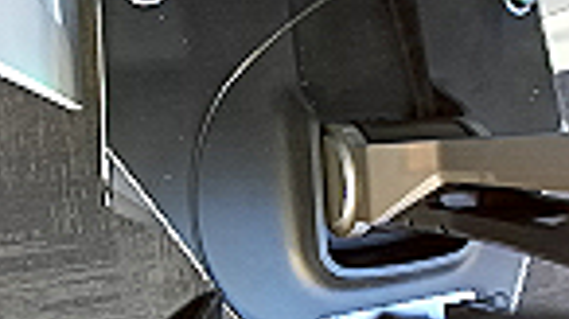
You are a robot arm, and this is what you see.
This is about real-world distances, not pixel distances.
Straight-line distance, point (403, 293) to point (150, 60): 40.6 cm.
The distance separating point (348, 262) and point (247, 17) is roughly 31.5 cm.
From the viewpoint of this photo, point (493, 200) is 28.0 cm away.
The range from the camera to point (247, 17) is 42.2 cm.
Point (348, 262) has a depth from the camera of 40.9 cm.
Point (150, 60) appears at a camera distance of 38.0 cm.
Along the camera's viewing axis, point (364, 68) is 49.3 cm out.
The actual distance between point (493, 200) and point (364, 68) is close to 27.1 cm.
